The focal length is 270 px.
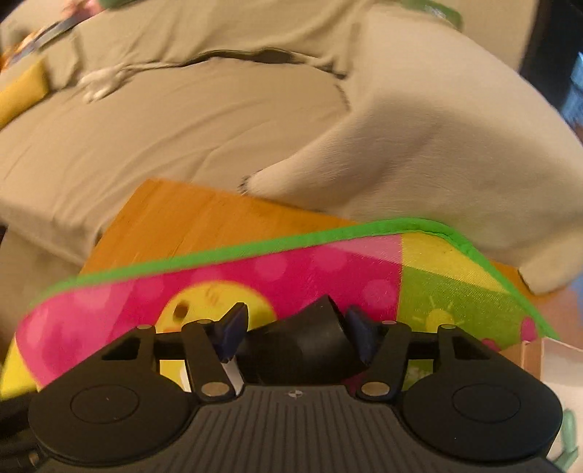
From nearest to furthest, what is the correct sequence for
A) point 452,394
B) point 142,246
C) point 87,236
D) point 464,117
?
point 452,394 → point 464,117 → point 142,246 → point 87,236

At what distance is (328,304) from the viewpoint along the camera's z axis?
0.124 meters

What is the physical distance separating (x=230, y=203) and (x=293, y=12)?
621 millimetres

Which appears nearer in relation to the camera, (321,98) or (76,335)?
(76,335)

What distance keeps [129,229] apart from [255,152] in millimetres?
218

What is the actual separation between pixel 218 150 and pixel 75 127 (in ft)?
1.452

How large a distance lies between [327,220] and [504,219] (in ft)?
0.478

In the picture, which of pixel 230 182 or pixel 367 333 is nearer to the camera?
pixel 367 333

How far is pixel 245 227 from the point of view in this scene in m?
0.208

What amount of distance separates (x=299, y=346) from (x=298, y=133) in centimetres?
35.6

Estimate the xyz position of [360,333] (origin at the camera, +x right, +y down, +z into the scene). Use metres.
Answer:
(0.026, 0.036, 0.104)

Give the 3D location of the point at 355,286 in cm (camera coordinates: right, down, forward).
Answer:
(4.1, 2.8, 18.0)

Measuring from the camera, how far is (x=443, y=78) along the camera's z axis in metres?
0.131

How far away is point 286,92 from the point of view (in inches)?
18.80

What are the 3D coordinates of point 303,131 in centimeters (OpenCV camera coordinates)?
(1.3, -17.8, 40.2)

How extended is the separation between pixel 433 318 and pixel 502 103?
15.7 centimetres

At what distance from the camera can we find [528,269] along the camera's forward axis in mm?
185

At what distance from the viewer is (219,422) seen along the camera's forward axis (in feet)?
0.142

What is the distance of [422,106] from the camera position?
5.06 inches

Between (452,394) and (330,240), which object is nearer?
(452,394)

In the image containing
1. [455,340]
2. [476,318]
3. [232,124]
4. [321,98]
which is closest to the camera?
[455,340]

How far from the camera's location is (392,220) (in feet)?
0.668

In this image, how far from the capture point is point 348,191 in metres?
0.195
